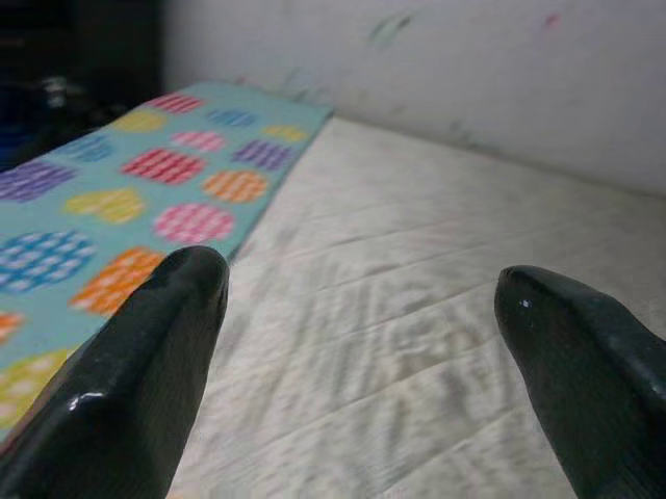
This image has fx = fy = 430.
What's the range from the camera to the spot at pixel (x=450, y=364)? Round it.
57 cm.

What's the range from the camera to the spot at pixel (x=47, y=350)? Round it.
47 cm.

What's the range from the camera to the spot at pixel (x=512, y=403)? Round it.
53 cm.

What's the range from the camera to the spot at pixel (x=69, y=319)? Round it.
51 cm.

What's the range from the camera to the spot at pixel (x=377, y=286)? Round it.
67 cm.

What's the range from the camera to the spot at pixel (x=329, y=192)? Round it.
90 cm.

